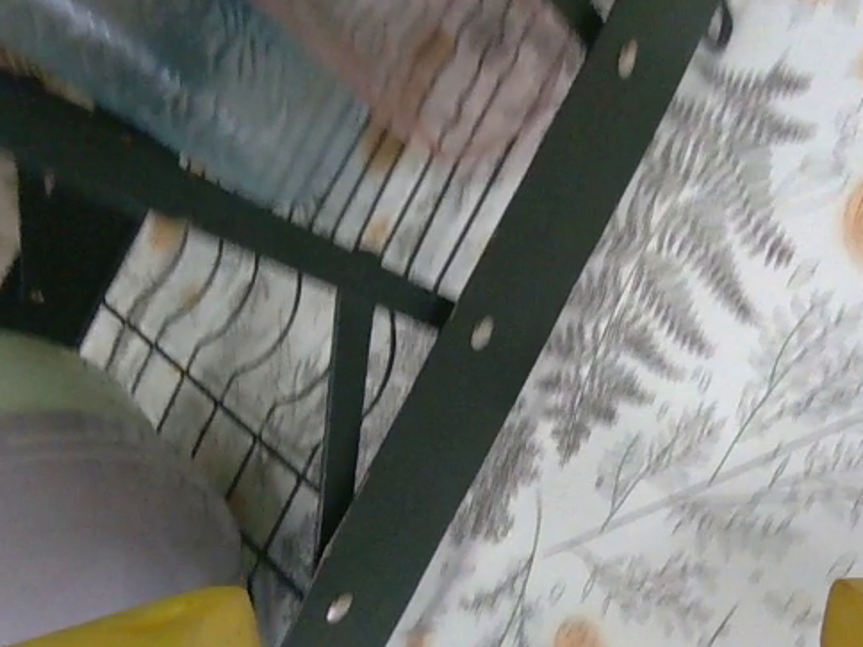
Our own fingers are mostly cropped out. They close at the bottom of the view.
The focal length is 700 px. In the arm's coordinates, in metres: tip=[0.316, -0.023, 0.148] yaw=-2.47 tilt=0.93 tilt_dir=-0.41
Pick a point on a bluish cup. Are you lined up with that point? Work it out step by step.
Bluish cup: pixel (116, 29)
Where the gripper would land if it went straight down: (785, 602)
Offset right in the picture ≈ -0.175 m
Offset up in the picture ≈ 0.198 m
Picture right, in the arm's axes = (cos(yaw), sin(yaw)) = (cos(-2.47), sin(-2.47)) = (-0.783, -0.622)
Picture up, in the arm's axes = (-sin(yaw), cos(yaw)) = (0.622, -0.783)
Move = offset right * picture right + offset up * picture up = -0.175 * (-0.783, -0.622) + 0.198 * (0.622, -0.783) = (0.260, -0.046) m
Goal = tip + move = (0.316, -0.023) + (0.260, -0.046) = (0.576, -0.069) m
Distance to move = sqrt(0.260^2 + (-0.046)^2) = 0.264 m
Lined up (within 0.02 m)? 0.264 >= 0.02, so no
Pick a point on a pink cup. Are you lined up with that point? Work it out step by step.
Pink cup: pixel (419, 29)
Where the gripper would land if it went straight down: (785, 602)
Offset right in the picture ≈ -0.086 m
Offset up in the picture ≈ 0.200 m
Picture right, in the arm's axes = (cos(yaw), sin(yaw)) = (cos(-2.47), sin(-2.47)) = (-0.783, -0.622)
Picture up, in the arm's axes = (-sin(yaw), cos(yaw)) = (0.622, -0.783)
Move = offset right * picture right + offset up * picture up = -0.086 * (-0.783, -0.622) + 0.200 * (0.622, -0.783) = (0.192, -0.103) m
Goal = tip + move = (0.316, -0.023) + (0.192, -0.103) = (0.508, -0.126) m
Distance to move = sqrt(0.192^2 + (-0.103)^2) = 0.218 m
Lined up (within 0.02 m)? 0.218 >= 0.02, so no
